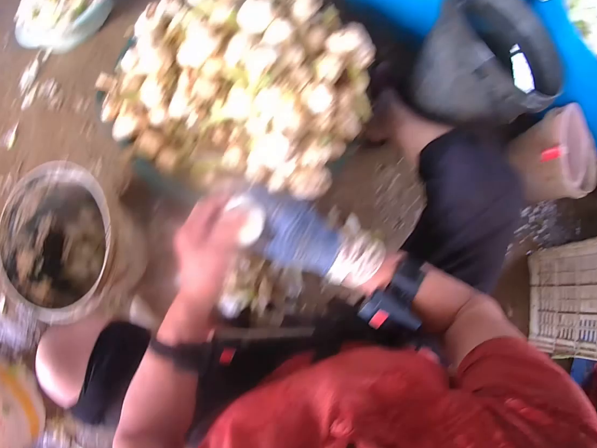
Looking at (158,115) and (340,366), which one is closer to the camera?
(340,366)

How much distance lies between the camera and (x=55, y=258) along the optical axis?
557 millimetres

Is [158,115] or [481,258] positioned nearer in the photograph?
[481,258]

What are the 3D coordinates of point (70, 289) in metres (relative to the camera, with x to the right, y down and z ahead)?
(-0.471, 0.147, 0.565)

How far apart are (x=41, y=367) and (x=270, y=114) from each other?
494mm

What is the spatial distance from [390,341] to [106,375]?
0.331m

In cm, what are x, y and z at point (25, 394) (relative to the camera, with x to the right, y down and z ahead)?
(-63.2, 43.7, 51.2)

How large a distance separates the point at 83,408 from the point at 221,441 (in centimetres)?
19.7

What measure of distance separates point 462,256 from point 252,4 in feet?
1.567

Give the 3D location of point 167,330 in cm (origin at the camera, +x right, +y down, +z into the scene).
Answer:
(-13.8, 11.8, 32.7)

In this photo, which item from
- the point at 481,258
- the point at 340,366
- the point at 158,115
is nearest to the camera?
the point at 340,366

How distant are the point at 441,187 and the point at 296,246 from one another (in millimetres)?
242

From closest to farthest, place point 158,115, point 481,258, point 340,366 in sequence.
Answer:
1. point 340,366
2. point 481,258
3. point 158,115

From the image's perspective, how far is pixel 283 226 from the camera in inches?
14.10

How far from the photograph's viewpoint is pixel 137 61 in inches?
18.49

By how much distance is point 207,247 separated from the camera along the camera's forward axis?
0.335 metres

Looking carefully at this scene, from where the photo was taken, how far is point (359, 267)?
0.364 metres

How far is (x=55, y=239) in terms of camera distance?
56.8 centimetres

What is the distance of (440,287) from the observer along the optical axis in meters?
0.353

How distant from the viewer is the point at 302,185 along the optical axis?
1.740ft

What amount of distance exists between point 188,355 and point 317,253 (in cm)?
18.3

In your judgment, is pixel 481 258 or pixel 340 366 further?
pixel 481 258

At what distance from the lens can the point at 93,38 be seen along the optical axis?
708 millimetres
